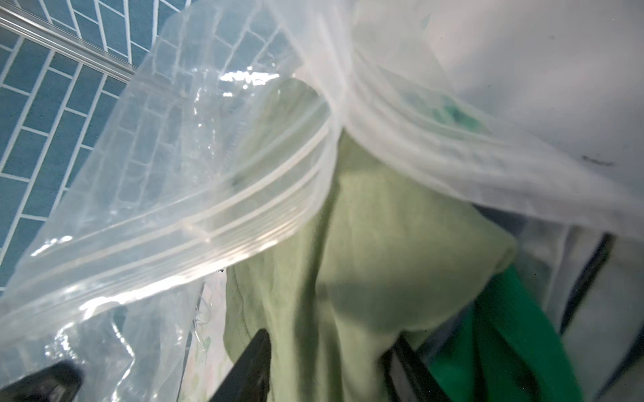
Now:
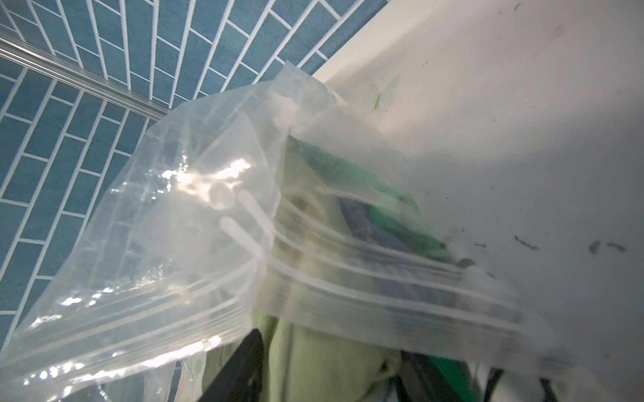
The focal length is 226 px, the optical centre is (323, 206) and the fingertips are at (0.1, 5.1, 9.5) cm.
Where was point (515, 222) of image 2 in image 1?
[582, 141]
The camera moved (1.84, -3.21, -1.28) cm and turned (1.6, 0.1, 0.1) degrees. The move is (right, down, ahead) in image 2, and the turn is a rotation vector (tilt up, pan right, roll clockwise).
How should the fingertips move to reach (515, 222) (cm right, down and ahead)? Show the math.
Match in image 1: (582, 141)
Lens distortion: small
Corrected for the turn = (582, 141) rotated by (-1.6, -0.1, -0.1) degrees = (579, 147)
Shift in y = 147 - 222 = -75 px
Pixels from centre = 147 - 206 = -59 px
Depth = (focal length · move down - pixels from centre · move ahead) / shift = (226 · (-3.21) - (-59) · (-1.28)) / (-75) = (-725.46 - 75.52) / (-75) = -800.98 / (-75) = 10.7 cm
Right of the camera = (x - centre x) · depth / focal length = (515 - 323) · 10.7 / 226 = 9.1 cm
Down from the camera = (y - centre y) · depth / focal length = (222 - 206) · 10.7 / 226 = 0.8 cm
Offset = (right, down, depth) - fingertips = (9.1, 0.8, 10.7) - (0.1, 5.1, 9.5) = (9.0, -4.3, 1.2) cm
Would the fingertips close on that exact spot? no
